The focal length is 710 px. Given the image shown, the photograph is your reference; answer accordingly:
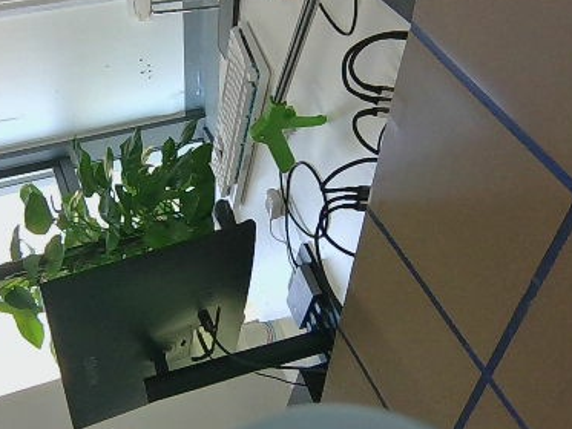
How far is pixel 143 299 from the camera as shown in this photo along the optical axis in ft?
3.386

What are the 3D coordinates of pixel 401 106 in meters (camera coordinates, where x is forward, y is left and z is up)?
(0.713, -0.115, 0.108)

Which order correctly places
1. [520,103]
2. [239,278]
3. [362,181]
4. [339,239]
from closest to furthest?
1. [520,103]
2. [362,181]
3. [339,239]
4. [239,278]

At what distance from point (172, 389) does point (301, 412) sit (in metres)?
1.080

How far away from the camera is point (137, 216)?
2.993 meters

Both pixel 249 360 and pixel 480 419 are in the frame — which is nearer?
pixel 480 419

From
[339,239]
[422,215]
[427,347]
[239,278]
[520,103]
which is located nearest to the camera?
[520,103]

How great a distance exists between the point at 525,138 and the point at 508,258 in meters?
0.113

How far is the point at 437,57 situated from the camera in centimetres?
63.7

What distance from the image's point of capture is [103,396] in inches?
46.92

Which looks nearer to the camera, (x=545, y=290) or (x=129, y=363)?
(x=545, y=290)

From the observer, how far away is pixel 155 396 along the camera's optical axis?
45.47 inches

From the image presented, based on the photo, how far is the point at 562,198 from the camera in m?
0.541

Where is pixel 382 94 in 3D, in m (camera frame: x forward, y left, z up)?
(0.811, -0.110, 0.137)

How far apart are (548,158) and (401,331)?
35.4 cm

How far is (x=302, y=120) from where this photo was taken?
40.41 inches

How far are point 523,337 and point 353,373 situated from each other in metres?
0.419

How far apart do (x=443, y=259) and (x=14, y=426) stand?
219.3 cm

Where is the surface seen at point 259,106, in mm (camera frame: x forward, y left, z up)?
(1262, 47, 193)

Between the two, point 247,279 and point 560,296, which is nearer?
point 560,296

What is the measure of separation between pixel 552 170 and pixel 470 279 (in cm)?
16.9

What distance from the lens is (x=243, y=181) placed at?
1468 millimetres

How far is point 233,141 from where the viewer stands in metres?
1.390
